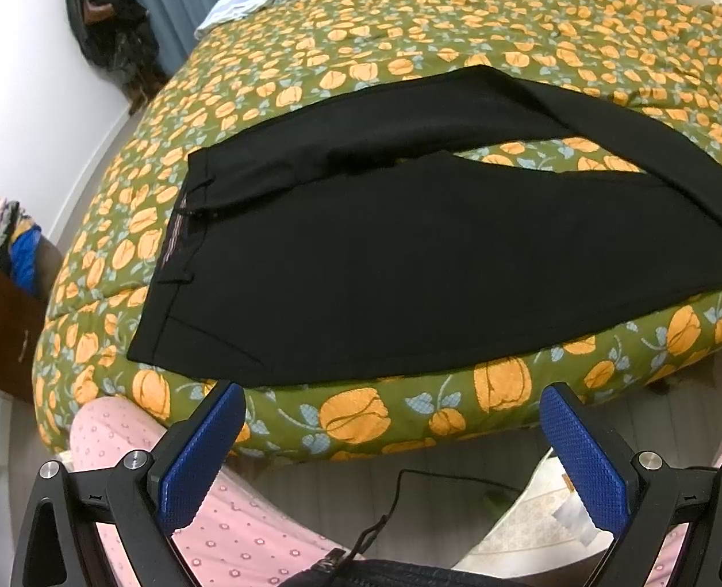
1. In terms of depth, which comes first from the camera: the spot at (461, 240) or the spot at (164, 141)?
The spot at (461, 240).
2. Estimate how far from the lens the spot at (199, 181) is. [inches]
17.3 in.
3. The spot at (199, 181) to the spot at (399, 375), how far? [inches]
14.8 in.
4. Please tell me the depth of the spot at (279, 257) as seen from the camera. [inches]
13.3 in.
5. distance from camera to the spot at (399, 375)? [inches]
10.6 in.
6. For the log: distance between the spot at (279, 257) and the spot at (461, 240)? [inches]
6.8 in.
